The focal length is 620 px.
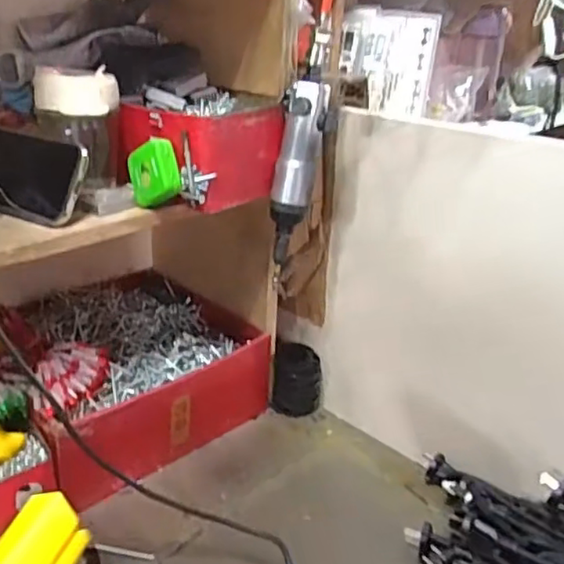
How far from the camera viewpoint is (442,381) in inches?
26.76

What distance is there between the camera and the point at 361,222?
694 mm

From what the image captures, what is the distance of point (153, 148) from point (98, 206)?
0.249 ft

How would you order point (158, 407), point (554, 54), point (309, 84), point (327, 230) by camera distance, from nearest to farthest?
point (309, 84)
point (158, 407)
point (327, 230)
point (554, 54)

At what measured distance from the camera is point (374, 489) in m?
0.69

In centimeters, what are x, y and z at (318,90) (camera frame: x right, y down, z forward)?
(3.4, -18.3, 59.7)

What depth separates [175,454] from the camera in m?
0.71

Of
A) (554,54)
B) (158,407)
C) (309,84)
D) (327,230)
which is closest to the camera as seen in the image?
(309,84)

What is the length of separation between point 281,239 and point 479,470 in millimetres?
324

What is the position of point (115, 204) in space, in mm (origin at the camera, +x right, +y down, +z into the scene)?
(-162, -76, 588)

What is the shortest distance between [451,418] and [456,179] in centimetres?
25.6

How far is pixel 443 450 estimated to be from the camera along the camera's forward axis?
0.72 m

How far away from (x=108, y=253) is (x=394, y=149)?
42.8cm

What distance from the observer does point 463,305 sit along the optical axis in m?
0.62

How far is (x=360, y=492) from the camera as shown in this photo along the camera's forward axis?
68.2cm

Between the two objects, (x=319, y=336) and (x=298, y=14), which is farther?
(x=319, y=336)

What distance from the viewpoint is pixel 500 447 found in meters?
0.67

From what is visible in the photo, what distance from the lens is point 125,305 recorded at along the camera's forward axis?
81.0cm

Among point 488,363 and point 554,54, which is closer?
point 488,363

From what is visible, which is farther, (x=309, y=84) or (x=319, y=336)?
(x=319, y=336)

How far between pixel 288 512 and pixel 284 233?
29.0cm

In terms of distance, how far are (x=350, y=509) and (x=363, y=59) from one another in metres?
0.50

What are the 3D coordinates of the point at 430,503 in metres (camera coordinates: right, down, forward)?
(0.154, 0.233, 0.694)
